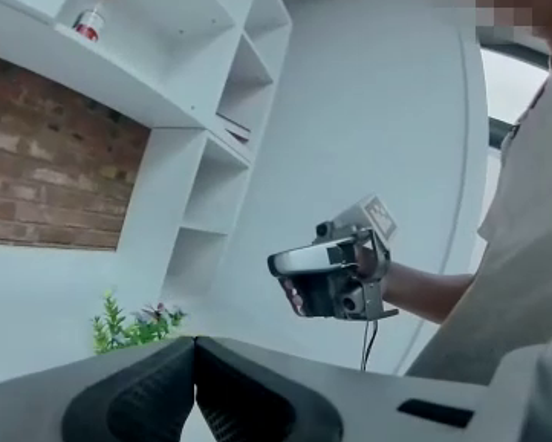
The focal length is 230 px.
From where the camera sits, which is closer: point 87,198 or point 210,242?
point 87,198

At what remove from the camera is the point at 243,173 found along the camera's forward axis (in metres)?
0.807

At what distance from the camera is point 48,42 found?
188 millimetres

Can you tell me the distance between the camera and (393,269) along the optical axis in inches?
13.18

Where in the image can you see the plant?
[136,326]

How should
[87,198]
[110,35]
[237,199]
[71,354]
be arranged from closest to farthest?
[71,354]
[110,35]
[87,198]
[237,199]

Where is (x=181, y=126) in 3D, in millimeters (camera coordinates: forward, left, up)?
(566, 244, 265)

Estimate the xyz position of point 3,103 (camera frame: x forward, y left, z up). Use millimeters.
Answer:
(252, 595, 297)

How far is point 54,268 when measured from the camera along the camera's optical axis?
408mm

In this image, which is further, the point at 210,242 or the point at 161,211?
the point at 210,242

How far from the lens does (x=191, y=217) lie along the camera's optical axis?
0.851m

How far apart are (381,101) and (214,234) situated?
1.015 metres

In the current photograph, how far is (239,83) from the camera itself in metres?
0.855

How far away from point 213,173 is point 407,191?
841mm

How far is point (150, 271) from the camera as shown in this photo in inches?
21.64

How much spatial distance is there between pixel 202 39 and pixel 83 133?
467 millimetres

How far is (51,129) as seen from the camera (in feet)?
1.263

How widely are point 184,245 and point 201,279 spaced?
0.150m
